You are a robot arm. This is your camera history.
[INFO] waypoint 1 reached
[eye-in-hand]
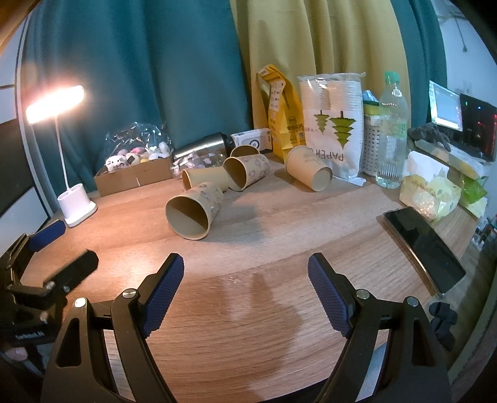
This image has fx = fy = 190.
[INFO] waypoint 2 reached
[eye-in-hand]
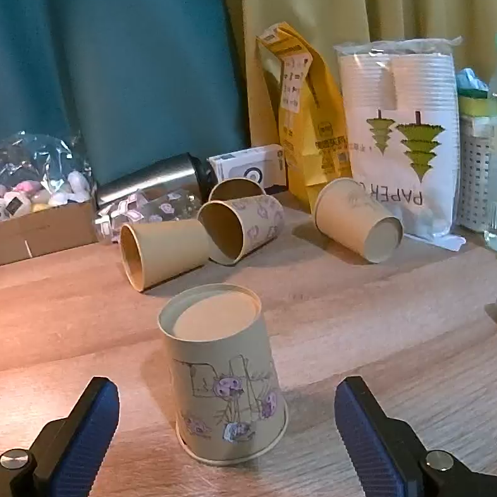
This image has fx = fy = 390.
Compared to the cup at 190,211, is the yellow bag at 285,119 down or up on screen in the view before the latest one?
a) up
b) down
a
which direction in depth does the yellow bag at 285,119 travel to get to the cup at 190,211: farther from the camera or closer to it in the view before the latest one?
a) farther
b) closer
b
